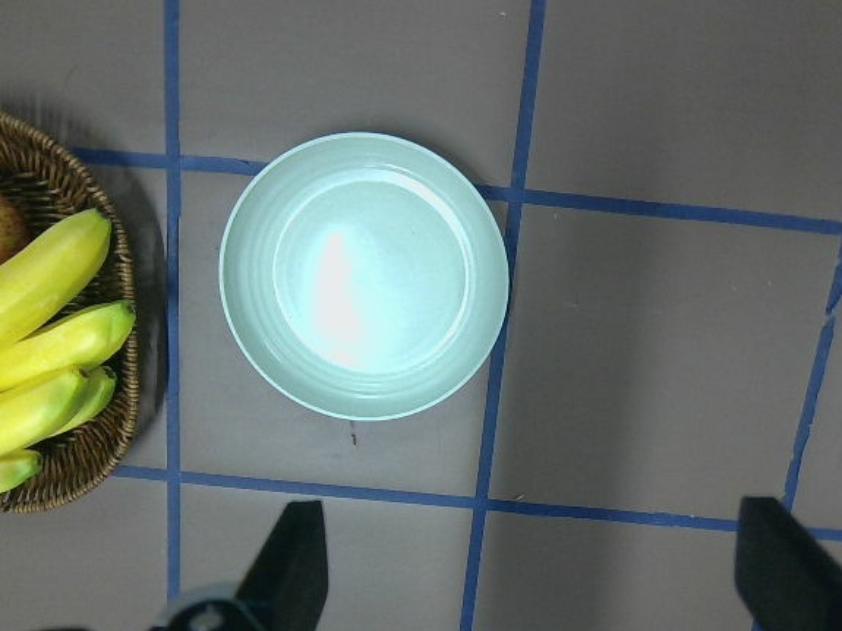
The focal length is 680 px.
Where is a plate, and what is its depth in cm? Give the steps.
Location: (362, 262)
Opposite edges: (220, 275), (507, 275)
Span in pixels = 507 - 220 = 287 px
Physical span ≈ 19.4 cm
Distance from the camera = focal length · physical span / span in pixels = 680 · 19.4 / 287 = 46.0 cm
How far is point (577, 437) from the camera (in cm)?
51.5
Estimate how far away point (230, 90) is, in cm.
45.4
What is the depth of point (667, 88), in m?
0.456
